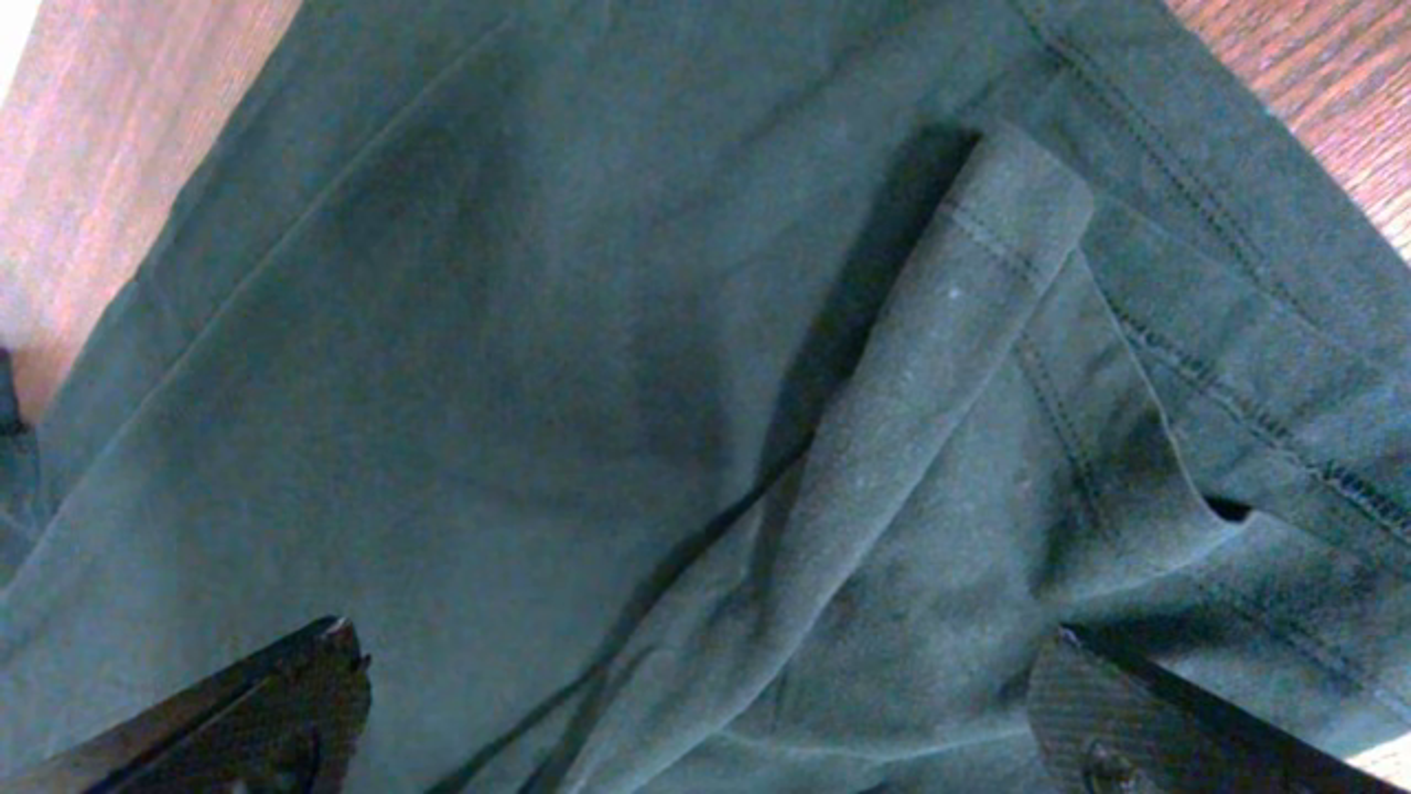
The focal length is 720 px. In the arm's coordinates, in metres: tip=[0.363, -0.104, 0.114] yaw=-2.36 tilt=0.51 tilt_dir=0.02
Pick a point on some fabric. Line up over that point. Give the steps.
Fabric: pixel (717, 353)
Where the gripper would land: (847, 497)
Offset right in the picture ≈ -0.044 m
Offset up in the picture ≈ 0.037 m
Picture right, in the arm's axes = (cos(yaw), sin(yaw)) = (cos(-2.36), sin(-2.36)) = (-0.710, -0.704)
Picture up, in the arm's axes = (-sin(yaw), cos(yaw)) = (0.704, -0.710)
Move = offset right × picture right + offset up × picture up = -0.044 × (-0.710, -0.704) + 0.037 × (0.704, -0.710) = (0.057, 0.005) m
Goal = tip + move = (0.363, -0.104) + (0.057, 0.005) = (0.420, -0.099) m
Distance to move = √(0.057² + 0.005²) = 0.057 m
Lined up before the move (within 0.02 m)? 0.057 ≥ 0.02, so no
